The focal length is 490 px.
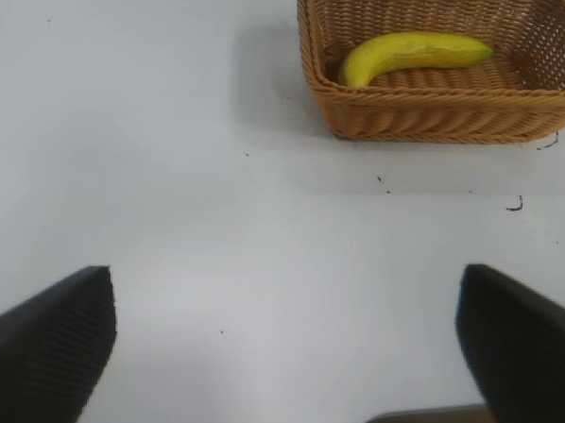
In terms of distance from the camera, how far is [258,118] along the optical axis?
1.458 feet

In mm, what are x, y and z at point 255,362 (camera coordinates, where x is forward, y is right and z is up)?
(319, -17, -97)

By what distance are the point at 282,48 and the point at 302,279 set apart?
0.26 meters

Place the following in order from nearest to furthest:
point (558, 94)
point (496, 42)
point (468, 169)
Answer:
point (558, 94), point (468, 169), point (496, 42)

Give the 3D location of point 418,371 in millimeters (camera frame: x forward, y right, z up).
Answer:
(320, 88, -104)

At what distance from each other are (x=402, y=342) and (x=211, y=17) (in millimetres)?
390

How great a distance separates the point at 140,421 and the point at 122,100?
0.918 ft

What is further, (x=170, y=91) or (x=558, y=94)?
(x=170, y=91)

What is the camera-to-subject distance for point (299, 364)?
1.046 feet

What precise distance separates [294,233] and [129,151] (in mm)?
159

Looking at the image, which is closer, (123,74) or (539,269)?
(539,269)

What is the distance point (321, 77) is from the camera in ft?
1.19

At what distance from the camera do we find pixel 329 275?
356 mm

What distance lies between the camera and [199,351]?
1.053 feet

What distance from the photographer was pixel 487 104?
1.178 ft

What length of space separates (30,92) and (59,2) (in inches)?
5.44

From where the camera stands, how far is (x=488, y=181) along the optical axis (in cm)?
41.2

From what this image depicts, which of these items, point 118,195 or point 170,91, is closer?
point 118,195

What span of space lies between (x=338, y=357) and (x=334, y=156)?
17.4 cm

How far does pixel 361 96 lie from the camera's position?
35.3 cm

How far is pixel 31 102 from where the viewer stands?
17.42 inches

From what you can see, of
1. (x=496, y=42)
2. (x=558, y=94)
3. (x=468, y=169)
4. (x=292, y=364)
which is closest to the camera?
(x=292, y=364)

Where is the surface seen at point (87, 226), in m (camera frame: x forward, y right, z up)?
(0.371, -0.146, -0.011)
